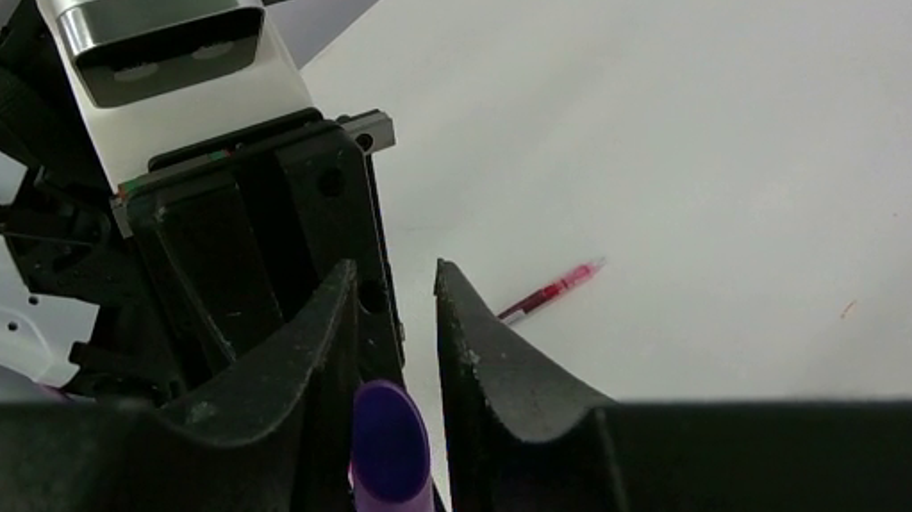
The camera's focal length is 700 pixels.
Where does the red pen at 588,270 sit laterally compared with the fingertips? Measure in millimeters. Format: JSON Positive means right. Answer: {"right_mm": 129}
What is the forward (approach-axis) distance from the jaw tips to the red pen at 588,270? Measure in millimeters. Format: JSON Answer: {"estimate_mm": 182}
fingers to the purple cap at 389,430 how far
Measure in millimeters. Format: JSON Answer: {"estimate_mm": 31}
